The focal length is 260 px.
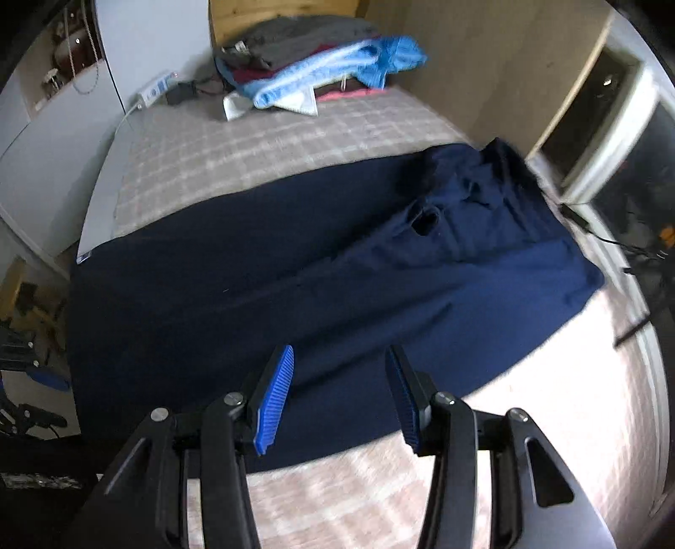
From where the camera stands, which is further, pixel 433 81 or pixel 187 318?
pixel 433 81

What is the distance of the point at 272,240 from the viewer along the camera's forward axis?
9.03 inches

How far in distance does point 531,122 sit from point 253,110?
449mm

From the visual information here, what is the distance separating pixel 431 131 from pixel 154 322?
1.518 ft

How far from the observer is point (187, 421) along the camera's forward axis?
6.7 cm

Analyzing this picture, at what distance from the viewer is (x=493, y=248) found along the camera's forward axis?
0.242 metres

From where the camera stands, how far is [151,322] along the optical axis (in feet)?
0.621

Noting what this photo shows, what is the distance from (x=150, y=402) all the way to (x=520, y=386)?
0.326 metres

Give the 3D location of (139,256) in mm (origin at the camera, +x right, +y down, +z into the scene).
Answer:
(-210, -27, 218)

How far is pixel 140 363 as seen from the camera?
0.563 feet

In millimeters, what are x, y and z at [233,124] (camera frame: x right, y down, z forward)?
(-170, -259, 345)

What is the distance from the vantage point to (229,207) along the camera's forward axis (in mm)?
248

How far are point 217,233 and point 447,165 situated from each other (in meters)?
0.282

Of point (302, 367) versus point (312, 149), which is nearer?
point (302, 367)

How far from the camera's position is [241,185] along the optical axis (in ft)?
0.900

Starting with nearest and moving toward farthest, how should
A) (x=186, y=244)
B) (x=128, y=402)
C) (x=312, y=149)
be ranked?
(x=128, y=402) < (x=186, y=244) < (x=312, y=149)

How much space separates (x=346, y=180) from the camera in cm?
27.7
